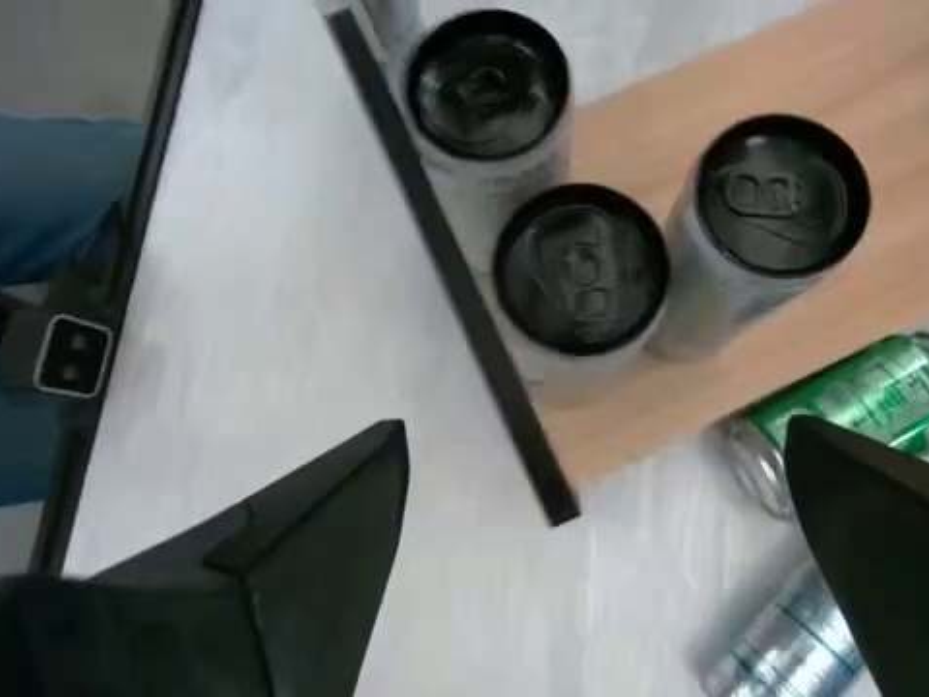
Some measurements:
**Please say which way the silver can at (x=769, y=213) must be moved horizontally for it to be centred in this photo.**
Left.

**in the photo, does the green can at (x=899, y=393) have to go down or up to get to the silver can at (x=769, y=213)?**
Up.

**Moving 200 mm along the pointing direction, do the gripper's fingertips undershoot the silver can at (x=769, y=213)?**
No.

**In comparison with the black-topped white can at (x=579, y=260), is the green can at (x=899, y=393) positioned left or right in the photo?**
Right.

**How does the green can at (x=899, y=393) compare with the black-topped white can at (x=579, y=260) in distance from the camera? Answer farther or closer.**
Farther.

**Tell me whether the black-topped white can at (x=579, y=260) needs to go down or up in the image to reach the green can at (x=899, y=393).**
Down.

